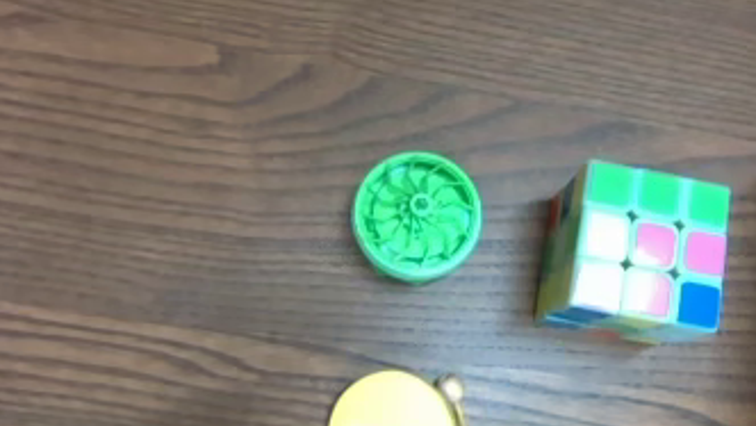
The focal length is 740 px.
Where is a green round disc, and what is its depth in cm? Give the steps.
Position in the image: (417, 201)
Edge pixels: (351, 217), (481, 217)
Size in pixels = 481 − 351 = 130 px
Physical size ≈ 5.1 cm
Depth = focal length × physical size / size in pixels = 740 × 5.1 / 130 = 29.0 cm
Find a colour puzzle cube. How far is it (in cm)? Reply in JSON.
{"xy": [629, 285], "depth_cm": 26.5}
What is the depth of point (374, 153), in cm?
31.9
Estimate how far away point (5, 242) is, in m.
0.293
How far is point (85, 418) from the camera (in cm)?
28.6
